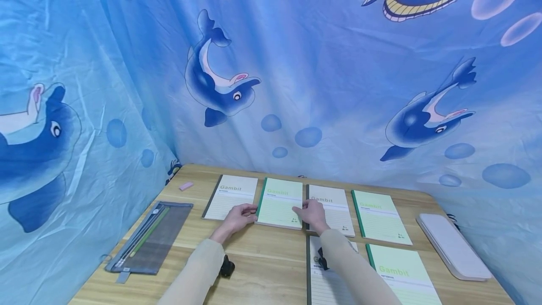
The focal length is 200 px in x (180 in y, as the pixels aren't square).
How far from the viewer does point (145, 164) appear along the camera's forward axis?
0.58 metres

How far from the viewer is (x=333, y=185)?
2.534 ft

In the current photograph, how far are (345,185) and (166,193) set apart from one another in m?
0.65

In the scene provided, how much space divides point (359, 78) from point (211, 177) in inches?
24.24

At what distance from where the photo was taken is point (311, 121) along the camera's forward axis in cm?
61.0

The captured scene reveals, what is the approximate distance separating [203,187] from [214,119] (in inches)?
10.70

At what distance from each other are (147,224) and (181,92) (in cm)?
43.9

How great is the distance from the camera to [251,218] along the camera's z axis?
1.943 feet

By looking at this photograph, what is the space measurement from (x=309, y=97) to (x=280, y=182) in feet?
1.21

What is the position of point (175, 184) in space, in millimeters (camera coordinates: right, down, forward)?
(-364, 129, 712)

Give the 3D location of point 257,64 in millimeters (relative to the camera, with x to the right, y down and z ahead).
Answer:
(-48, -256, 518)

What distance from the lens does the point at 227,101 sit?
1.943 feet

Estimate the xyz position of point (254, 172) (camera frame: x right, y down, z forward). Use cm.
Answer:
(-8.7, 9.3, 81.3)

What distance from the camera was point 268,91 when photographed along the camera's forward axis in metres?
0.56

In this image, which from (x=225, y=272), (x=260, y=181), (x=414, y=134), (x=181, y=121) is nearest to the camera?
(x=225, y=272)

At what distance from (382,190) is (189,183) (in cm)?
73.1

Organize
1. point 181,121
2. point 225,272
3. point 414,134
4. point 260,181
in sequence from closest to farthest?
point 225,272 < point 414,134 < point 181,121 < point 260,181

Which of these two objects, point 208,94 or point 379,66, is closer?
point 379,66

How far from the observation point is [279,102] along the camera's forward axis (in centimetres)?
58.4

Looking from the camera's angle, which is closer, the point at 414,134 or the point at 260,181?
the point at 414,134

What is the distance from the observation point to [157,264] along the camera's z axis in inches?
18.97

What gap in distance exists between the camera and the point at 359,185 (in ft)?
2.56

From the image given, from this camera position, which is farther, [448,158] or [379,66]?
[448,158]
